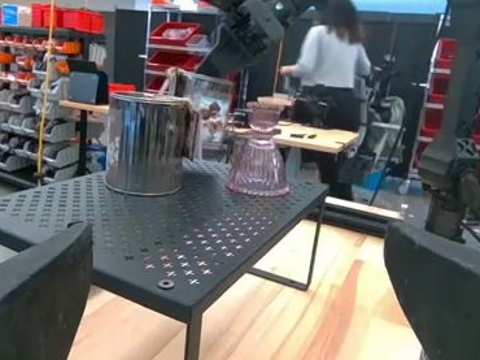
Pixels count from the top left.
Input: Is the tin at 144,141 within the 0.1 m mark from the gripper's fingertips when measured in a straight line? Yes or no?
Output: No.
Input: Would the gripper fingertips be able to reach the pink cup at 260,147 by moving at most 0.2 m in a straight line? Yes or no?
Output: No.
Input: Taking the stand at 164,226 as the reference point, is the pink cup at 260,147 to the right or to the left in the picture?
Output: right
